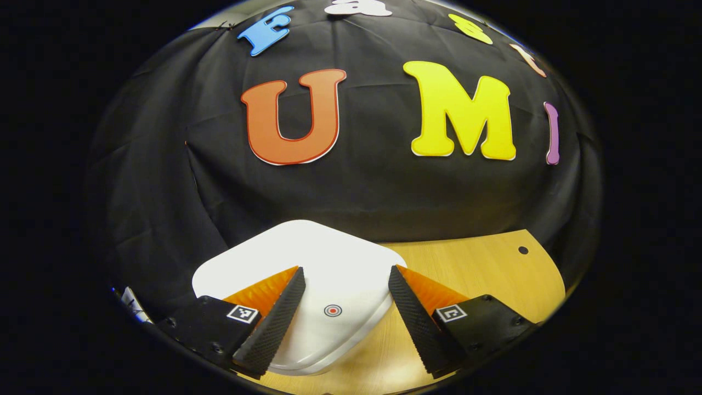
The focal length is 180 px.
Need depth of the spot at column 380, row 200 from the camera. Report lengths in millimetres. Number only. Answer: 441
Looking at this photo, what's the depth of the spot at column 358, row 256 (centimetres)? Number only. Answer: 17.7
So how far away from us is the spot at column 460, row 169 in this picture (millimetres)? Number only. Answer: 377
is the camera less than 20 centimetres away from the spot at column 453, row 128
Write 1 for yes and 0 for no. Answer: 0
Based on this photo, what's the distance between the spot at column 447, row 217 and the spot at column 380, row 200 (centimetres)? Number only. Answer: 21.9
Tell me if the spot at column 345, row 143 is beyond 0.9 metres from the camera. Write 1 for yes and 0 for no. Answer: 0
